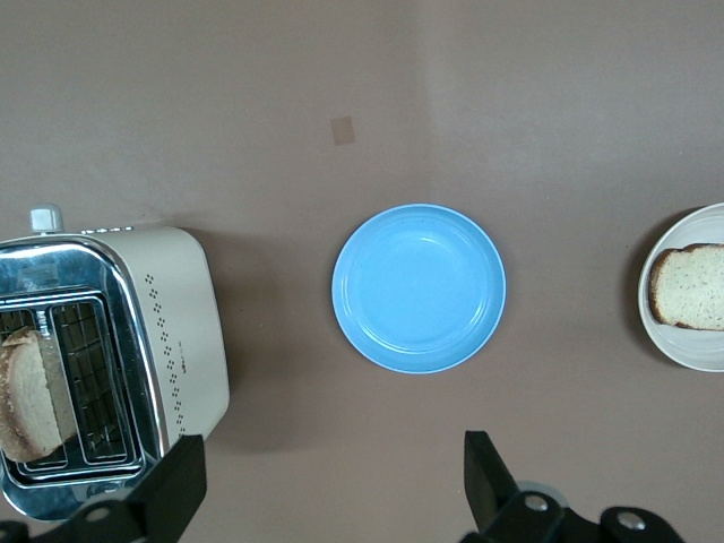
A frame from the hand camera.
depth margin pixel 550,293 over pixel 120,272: 6.9 inches
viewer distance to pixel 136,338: 14.0 inches
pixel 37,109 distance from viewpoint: 19.7 inches
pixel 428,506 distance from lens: 22.5 inches
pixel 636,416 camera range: 21.5 inches
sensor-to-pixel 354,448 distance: 22.0 inches
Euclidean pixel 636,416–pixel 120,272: 23.6 inches
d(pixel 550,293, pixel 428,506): 12.5 inches
